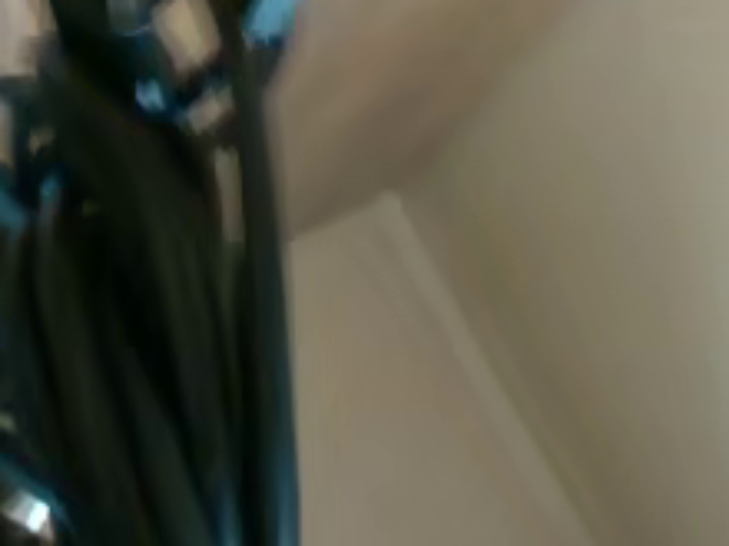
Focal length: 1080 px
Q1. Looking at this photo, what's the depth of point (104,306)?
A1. approx. 3.6 in

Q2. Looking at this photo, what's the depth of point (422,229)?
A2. approx. 41.0 in

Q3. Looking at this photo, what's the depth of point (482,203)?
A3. approx. 37.0 in

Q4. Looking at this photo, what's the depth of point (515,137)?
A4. approx. 33.7 in

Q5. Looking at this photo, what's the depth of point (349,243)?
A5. approx. 41.0 in

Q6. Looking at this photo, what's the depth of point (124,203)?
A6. approx. 3.8 in

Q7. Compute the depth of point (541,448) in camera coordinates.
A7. approx. 40.4 in

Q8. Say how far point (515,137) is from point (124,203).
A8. approx. 30.6 in

